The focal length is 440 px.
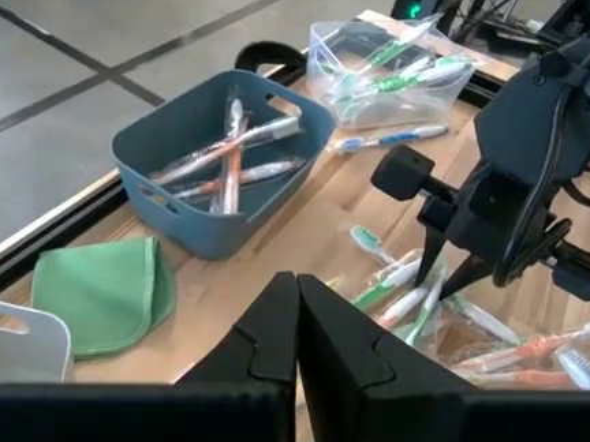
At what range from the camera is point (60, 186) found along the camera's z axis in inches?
59.96

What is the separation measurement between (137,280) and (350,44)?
49.9 centimetres

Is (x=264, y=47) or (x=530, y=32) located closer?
(x=264, y=47)

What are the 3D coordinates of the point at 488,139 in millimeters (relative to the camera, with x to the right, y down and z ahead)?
(114, -48, 274)

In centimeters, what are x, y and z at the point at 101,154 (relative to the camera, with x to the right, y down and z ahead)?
(-76.0, -26.1, 167.4)

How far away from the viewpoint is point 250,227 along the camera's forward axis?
0.392 m

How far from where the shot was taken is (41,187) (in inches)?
59.11

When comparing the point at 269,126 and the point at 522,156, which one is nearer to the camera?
the point at 522,156

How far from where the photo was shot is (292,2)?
298.8 cm

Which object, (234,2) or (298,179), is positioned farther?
(234,2)

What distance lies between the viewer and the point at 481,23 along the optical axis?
2579mm

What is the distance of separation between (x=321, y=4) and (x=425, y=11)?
1588 mm

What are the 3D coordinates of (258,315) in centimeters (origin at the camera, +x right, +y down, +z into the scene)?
(-0.7, 1.7, 8.0)

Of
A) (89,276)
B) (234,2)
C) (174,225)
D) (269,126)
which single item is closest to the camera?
(89,276)

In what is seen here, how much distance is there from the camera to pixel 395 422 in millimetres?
50

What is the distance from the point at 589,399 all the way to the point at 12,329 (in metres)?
0.357

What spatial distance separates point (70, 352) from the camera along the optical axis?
246mm

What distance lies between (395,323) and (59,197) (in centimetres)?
144.4

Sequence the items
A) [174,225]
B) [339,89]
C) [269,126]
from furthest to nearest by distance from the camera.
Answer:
1. [339,89]
2. [269,126]
3. [174,225]

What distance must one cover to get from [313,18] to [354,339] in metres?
3.082

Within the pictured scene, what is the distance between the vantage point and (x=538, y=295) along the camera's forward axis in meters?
0.453

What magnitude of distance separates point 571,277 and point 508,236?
82 mm

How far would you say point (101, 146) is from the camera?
67.10 inches
